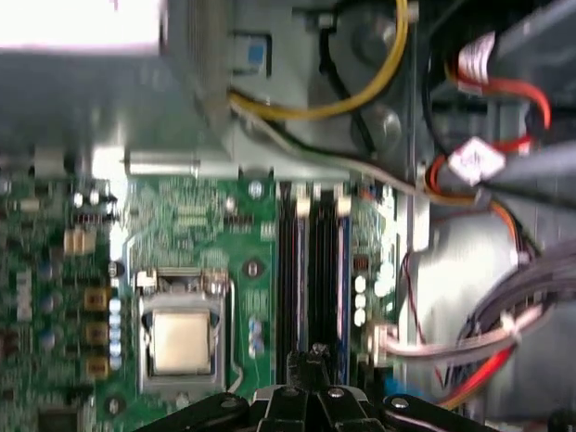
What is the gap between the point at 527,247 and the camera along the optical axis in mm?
172

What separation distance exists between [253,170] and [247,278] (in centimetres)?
6.1

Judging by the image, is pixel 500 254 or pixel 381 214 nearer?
pixel 381 214

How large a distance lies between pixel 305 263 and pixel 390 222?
5.3 cm

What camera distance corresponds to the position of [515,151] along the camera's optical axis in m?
0.14

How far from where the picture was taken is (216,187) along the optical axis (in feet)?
0.66

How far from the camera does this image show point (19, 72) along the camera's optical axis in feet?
0.23

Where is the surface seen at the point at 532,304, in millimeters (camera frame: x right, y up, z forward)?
(104, -38, 155)

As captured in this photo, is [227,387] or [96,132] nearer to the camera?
[96,132]

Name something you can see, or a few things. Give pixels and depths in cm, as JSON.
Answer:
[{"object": "processor socket", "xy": [181, 341], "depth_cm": 19.3}]

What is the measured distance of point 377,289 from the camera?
20.0 centimetres

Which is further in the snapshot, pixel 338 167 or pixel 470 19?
pixel 338 167

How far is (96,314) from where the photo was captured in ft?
0.63

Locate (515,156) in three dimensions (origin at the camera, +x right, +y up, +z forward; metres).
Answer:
(0.081, 0.021, 0.131)

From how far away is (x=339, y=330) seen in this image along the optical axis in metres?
0.19

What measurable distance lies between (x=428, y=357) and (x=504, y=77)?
136 mm

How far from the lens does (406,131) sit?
0.710ft

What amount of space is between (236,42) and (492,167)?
15.2 cm
